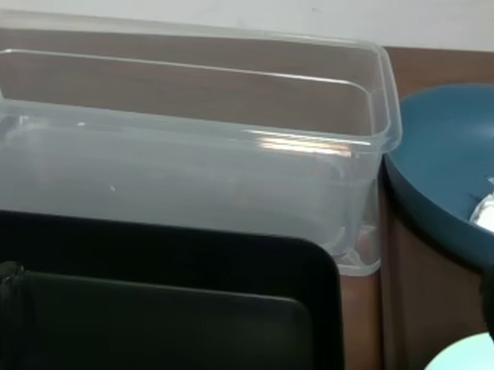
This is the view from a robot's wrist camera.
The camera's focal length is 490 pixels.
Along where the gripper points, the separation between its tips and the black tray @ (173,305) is 133 millimeters.
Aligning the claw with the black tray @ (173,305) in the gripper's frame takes 47 millimeters left and 151 millimeters down.
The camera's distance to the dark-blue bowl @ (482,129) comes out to 417 millimeters.
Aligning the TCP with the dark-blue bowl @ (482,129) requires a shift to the right.
